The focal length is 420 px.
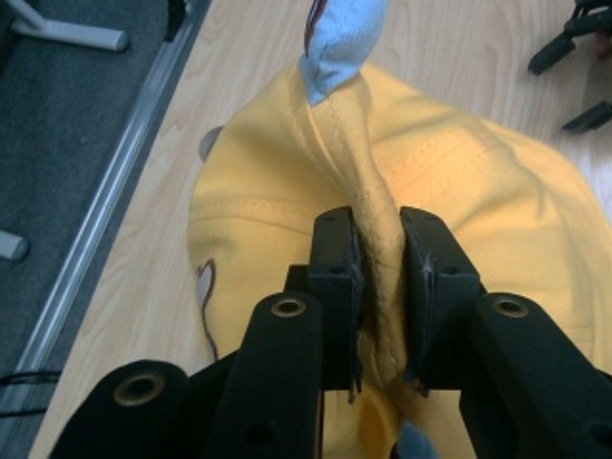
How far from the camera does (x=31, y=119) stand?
145.0 cm

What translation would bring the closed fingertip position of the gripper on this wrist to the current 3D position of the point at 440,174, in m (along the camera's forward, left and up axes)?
(0.021, -0.026, 0.025)

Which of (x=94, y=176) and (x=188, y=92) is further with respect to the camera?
(x=94, y=176)

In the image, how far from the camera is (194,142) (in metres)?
0.483

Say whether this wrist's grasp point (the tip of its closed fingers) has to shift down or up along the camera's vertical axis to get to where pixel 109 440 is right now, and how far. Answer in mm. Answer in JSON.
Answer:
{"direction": "down", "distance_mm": 18}

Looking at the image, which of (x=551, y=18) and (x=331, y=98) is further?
(x=551, y=18)

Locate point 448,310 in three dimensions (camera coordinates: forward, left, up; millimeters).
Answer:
(77, -27, -15)

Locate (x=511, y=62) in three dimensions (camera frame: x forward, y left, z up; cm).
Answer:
(40.5, -20.9, 17.0)

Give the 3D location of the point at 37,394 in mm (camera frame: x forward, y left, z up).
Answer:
(1132, 699, -433)

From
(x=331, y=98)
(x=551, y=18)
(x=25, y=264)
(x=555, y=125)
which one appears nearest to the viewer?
(x=331, y=98)

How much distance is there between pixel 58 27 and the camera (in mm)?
1485

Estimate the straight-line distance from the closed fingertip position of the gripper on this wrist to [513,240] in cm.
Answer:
5.5

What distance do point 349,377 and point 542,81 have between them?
42.0 centimetres

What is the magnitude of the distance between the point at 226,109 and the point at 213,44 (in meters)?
0.100

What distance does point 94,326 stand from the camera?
447 millimetres

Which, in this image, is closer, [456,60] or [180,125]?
[456,60]

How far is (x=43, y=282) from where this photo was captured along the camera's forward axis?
124.1 cm

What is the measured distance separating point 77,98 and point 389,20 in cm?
129.5

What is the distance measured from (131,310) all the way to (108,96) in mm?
1172

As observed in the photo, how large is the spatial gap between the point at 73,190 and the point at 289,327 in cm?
143.4

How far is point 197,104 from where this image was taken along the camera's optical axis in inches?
19.60

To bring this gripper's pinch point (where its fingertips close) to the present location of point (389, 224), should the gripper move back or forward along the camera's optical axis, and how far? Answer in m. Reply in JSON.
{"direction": "back", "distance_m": 0.019}

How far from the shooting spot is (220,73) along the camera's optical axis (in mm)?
502

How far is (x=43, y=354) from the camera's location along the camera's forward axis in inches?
46.02

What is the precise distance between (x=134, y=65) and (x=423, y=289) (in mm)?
1538

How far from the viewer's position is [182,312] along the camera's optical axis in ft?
1.391

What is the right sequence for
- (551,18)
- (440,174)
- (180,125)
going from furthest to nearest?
1. (180,125)
2. (551,18)
3. (440,174)
